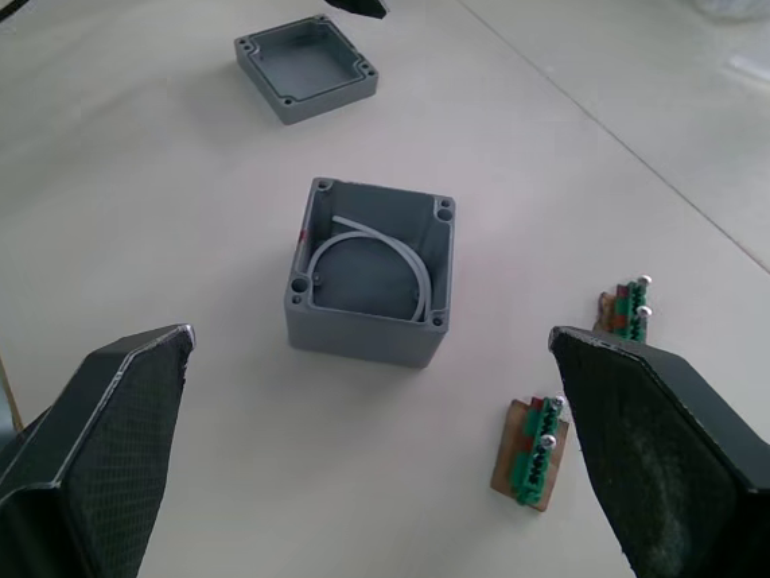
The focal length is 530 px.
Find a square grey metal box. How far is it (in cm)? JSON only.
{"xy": [304, 65], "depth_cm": 36.0}
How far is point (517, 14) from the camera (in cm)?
39.9
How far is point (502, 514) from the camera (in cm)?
22.7
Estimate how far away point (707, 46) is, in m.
0.385
